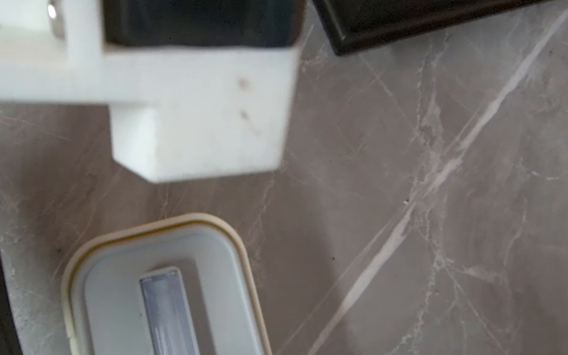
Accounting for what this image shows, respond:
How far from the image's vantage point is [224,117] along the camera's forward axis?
0.218ft

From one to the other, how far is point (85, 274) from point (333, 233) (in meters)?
0.114

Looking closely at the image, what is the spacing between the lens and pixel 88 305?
0.114 metres

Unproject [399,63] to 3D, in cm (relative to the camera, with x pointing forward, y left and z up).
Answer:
(23.5, -5.6, 5.4)

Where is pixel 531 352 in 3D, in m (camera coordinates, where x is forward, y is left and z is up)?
(0.200, -0.104, -0.072)

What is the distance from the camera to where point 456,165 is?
0.223m

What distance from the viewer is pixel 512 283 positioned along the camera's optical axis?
0.687ft

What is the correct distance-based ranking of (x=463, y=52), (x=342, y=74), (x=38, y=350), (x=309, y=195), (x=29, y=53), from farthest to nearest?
(x=463, y=52), (x=342, y=74), (x=309, y=195), (x=38, y=350), (x=29, y=53)

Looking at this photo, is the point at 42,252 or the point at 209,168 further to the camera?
the point at 42,252

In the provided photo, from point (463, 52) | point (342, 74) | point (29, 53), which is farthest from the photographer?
point (463, 52)

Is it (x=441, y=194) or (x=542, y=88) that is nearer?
(x=441, y=194)

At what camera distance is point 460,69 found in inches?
9.57

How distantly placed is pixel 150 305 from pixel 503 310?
0.534 feet

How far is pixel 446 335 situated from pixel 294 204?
0.084m

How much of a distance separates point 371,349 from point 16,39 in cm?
17.1

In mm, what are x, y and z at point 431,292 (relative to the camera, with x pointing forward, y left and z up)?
(198, -63, -49)

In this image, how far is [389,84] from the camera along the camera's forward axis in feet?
0.753

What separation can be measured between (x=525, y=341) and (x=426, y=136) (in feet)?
0.315

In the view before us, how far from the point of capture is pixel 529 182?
0.230 m

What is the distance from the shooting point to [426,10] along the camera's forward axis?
9.30 inches

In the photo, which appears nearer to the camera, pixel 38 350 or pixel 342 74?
pixel 38 350

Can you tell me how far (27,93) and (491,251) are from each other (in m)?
0.210

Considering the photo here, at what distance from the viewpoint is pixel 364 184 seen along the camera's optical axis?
0.207 m
